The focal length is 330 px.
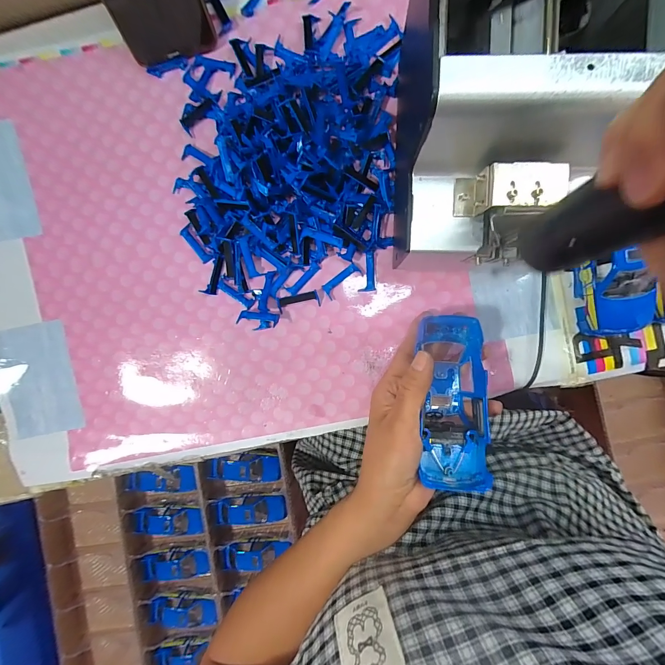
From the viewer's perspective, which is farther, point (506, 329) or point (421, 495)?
point (506, 329)

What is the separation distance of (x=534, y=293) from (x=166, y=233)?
0.34 m

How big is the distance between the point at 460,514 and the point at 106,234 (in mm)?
415

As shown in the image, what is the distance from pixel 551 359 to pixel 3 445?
0.54m

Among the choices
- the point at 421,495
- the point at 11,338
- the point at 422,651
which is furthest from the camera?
the point at 11,338

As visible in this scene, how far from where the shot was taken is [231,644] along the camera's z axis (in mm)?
277

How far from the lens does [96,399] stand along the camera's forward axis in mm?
322

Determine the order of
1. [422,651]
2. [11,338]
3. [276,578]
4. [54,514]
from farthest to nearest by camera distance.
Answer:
[54,514] > [11,338] > [276,578] > [422,651]

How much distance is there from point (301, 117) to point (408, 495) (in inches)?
12.57

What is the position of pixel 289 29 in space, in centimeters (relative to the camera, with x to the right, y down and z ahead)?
(-3.9, -27.3, 29.8)

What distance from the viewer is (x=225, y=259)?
0.30 metres

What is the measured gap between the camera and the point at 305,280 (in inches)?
12.01

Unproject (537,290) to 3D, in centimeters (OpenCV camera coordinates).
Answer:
(18.0, -3.7, 29.1)

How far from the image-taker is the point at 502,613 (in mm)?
187

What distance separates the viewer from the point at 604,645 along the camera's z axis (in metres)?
0.16

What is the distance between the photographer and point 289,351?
12.31 inches

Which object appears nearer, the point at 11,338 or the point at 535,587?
the point at 535,587

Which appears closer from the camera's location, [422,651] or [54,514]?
[422,651]

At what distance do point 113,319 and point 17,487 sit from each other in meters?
0.21

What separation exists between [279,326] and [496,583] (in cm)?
24.5

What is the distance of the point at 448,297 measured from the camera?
0.991ft

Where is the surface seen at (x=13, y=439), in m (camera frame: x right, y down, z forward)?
(-0.319, 0.107, 0.331)

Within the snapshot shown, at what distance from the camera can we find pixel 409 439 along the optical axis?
241mm
